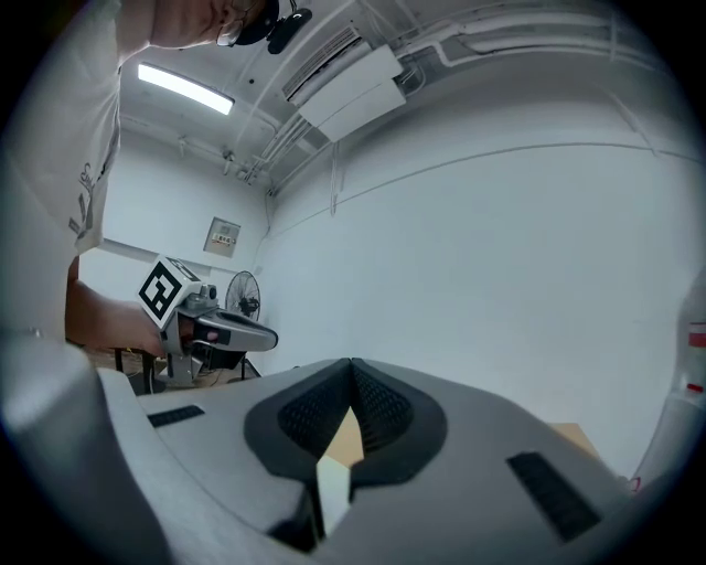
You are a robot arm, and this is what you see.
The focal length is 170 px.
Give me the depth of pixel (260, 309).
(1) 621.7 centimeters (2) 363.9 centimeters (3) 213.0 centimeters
3
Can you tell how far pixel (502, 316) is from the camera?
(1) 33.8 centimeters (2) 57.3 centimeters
2
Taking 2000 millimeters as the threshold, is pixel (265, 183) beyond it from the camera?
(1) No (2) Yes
2
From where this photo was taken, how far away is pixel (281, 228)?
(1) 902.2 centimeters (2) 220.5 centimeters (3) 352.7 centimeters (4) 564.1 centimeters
2
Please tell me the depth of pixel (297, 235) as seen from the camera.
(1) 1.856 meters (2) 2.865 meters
1
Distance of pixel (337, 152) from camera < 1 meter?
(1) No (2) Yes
1
